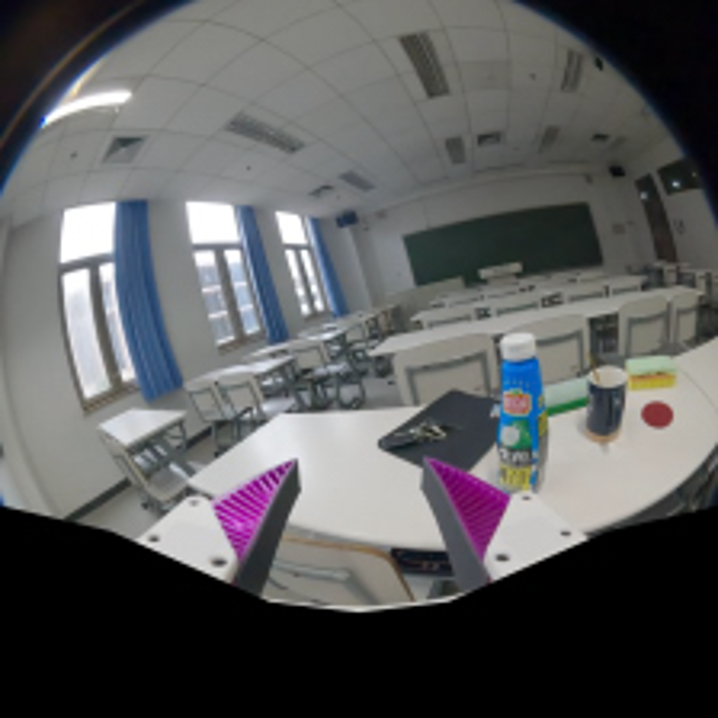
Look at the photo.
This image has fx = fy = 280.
[request] I want the one farther from the camera, the spot at (155, 299) or the green board @ (498, 245).
[reply] green board @ (498, 245)
[request] I want the one farther from the camera, the white desk @ (354, 508) or the spot at (575, 235).
[reply] spot at (575, 235)
[request] I want the one farther from the camera, the spot at (232, 318) or the spot at (395, 302).
[reply] spot at (395, 302)
[request] I want the one farther from the camera, the spot at (479, 251) or the spot at (373, 258).
[reply] spot at (373, 258)
[request] How far back from the lens is the spot at (546, 213), in meters? Just the number.
[reply] 4.82
